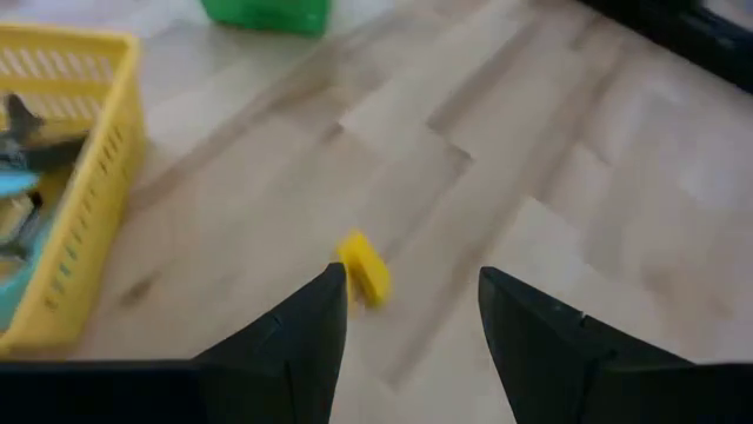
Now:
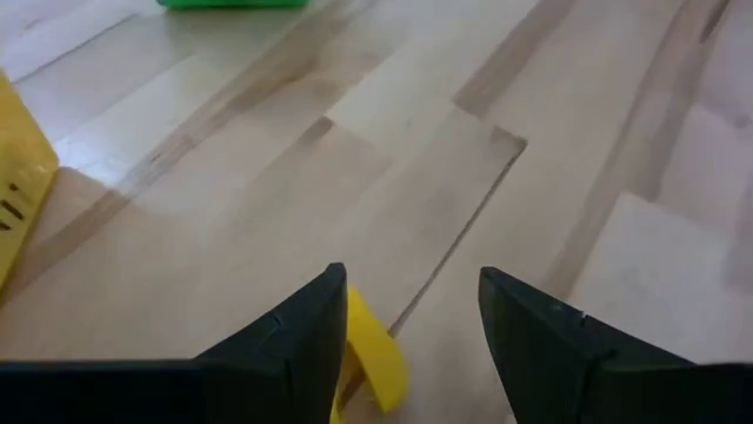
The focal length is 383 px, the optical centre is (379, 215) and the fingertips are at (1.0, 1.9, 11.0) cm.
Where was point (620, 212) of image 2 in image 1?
[524, 211]
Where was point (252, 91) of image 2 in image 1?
[286, 97]
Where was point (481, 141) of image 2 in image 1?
[442, 156]
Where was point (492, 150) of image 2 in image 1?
[449, 161]
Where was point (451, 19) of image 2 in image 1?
[428, 60]
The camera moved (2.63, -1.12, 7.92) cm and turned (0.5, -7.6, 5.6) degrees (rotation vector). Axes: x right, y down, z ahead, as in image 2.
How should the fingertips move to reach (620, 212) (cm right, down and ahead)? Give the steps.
Same point in image 1: (524, 211)
Lens distortion: small
With the camera's turn undone = (524, 211) rotated by (-0.5, 7.6, -5.6) degrees = (584, 197)
Shift in x = 584 − 620 = -36 px
Pixels from centre = 584 − 379 = 205 px
Depth = (focal length × move right − pixels from centre × move ahead) / shift = (383 × 2.63 − 205 × 7.92) / (-36) = (1007.29 − 1623.6) / (-36) = -616.31 / (-36) = 17.1 cm
Right of the camera ≈ 10.9 cm
Down from the camera ≈ -0.1 cm
From the fingertips = (right, down, depth) − fingertips = (10.9, -0.1, 17.1) − (1.0, 1.9, 11.0) = (9.9, -2.0, 6.1) cm
Between the fingers? no
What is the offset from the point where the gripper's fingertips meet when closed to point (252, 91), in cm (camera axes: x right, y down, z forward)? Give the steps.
Same point in image 1: (286, 97)
Lens distortion: small
With the camera's turn undone = (286, 97) rotated by (-0.5, 7.6, -5.6) degrees = (328, 110)
Shift in x = 328 − 252 = 76 px
Pixels from centre = 328 − 379 = -51 px
Depth = (focal length × move right − pixels from centre × move ahead) / shift = (383 × 2.63 − (-51) × 7.92) / 76 = (1007.29 − (-403.92)) / 76 = 1411.21 / 76 = 18.6 cm
Right of the camera = (x − centre x) × depth / focal length = (252 − 379) × 18.6 / 383 = -6.2 cm
Down from the camera = (y − centre y) × depth / focal length = (91 − 215) × 18.6 / 383 = -6.0 cm
From the fingertips = (right, down, depth) − fingertips = (-6.2, -6.0, 18.6) − (1.0, 1.9, 11.0) = (-7.2, -7.9, 7.6) cm
Between the fingers? no
